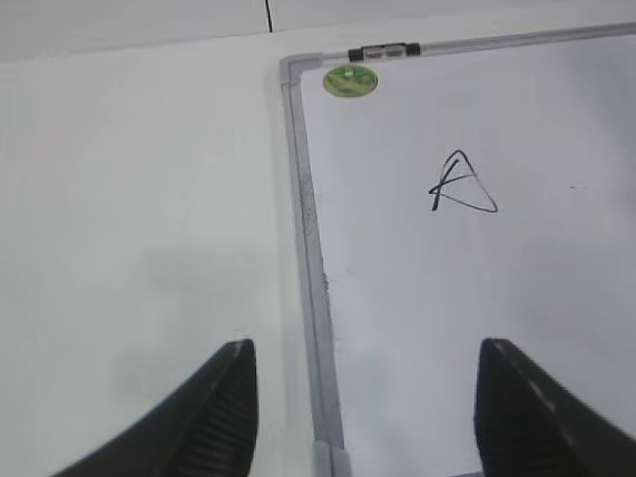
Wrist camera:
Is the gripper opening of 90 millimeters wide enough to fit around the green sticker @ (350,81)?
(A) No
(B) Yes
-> (B) Yes
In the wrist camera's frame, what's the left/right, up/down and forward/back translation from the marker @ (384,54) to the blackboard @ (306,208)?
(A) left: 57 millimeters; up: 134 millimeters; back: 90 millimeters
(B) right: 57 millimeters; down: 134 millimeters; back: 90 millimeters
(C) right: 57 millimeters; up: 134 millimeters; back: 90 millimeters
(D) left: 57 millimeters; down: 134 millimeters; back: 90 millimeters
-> (D) left: 57 millimeters; down: 134 millimeters; back: 90 millimeters
